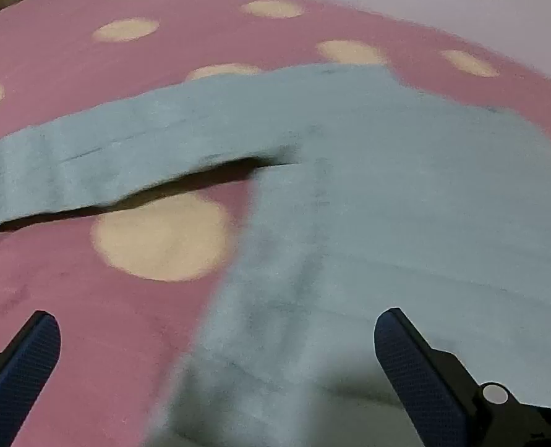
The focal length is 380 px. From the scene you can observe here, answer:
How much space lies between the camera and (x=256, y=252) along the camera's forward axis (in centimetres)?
28.1

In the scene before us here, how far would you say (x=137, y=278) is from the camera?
26.0 cm

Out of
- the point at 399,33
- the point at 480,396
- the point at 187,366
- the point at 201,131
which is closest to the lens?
the point at 480,396

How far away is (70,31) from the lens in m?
0.565

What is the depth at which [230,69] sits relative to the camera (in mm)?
507

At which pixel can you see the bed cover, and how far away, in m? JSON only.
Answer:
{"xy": [110, 360], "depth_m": 0.216}

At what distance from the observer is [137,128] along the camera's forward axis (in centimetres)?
35.2

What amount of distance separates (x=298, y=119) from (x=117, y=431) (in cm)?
32.3

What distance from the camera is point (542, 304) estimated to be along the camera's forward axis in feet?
0.926

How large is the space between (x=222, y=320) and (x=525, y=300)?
264 millimetres

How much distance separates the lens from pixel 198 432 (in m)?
0.184

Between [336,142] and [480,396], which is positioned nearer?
[480,396]

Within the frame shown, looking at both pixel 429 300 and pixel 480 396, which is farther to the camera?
pixel 429 300

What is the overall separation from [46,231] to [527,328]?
1.349 feet

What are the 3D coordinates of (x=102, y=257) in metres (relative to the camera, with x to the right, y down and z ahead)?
(-0.128, 0.026, 0.265)

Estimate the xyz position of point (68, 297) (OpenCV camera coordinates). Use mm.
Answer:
(-144, 54, 237)

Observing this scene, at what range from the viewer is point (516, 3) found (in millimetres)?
636

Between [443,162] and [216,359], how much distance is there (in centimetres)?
31.5
